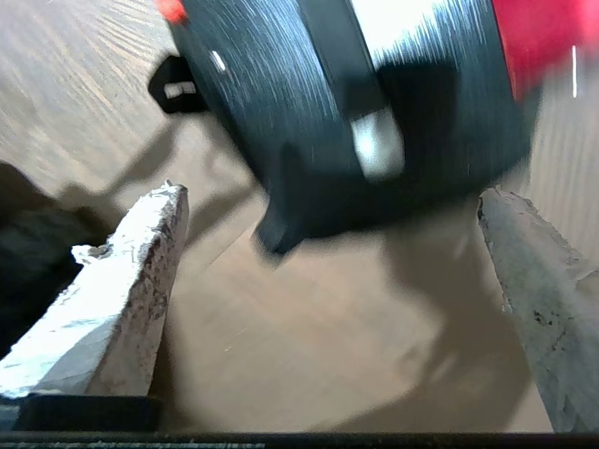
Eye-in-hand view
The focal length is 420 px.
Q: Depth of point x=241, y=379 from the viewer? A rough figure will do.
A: 564 millimeters
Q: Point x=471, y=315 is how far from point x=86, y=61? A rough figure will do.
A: 515 millimeters
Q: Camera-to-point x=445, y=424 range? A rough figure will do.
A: 516 millimeters
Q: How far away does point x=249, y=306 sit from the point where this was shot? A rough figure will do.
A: 519 millimeters
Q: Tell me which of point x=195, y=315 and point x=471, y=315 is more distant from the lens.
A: point x=195, y=315
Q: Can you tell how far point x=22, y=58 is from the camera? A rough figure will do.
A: 475 millimeters
